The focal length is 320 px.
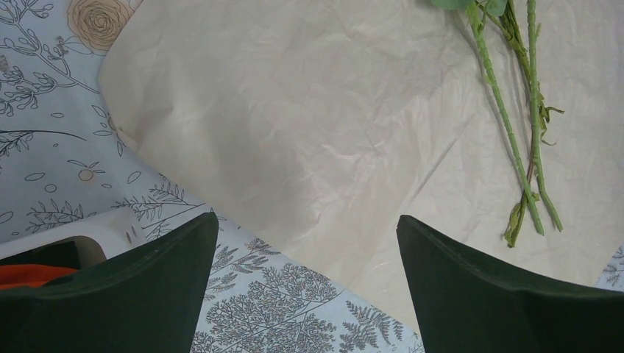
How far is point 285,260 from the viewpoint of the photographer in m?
0.262

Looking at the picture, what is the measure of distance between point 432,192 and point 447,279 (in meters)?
0.208

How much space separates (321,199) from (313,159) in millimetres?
30

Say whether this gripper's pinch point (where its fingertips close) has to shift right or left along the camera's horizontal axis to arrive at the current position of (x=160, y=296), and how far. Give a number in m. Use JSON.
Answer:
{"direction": "left", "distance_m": 0.043}

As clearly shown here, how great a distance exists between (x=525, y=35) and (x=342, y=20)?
18.5cm

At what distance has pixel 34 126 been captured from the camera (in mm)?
201

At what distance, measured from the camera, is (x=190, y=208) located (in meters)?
0.235

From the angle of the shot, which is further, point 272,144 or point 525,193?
point 525,193

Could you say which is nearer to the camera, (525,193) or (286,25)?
(286,25)

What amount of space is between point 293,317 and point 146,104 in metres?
0.203

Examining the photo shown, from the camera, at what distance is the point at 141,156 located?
0.212 metres

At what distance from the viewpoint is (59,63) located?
0.659ft

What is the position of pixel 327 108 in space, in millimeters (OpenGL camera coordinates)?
(11, 54, -238)

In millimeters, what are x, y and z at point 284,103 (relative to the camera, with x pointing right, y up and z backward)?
(-21, 55, -227)

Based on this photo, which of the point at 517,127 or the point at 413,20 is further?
the point at 517,127

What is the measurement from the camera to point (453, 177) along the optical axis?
0.972 feet

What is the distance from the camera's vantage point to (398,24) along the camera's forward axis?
261 mm

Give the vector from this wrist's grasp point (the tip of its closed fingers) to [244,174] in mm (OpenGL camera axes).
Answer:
(-46, 22, -70)

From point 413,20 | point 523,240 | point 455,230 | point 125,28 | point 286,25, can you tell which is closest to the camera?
point 125,28

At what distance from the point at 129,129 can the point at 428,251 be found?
207 millimetres

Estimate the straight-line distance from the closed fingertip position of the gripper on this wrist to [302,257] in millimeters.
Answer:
94

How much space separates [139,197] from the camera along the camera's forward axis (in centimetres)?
22.4

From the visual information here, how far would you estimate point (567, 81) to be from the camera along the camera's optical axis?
32.3 centimetres

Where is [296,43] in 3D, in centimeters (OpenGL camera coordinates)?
(-1.3, 10.5, -24.1)

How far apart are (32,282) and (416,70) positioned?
29.8 cm

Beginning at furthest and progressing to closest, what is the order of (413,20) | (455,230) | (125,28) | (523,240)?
(523,240) > (455,230) > (413,20) > (125,28)

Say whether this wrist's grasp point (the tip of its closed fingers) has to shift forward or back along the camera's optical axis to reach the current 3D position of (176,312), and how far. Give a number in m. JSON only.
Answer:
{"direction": "back", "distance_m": 0.045}
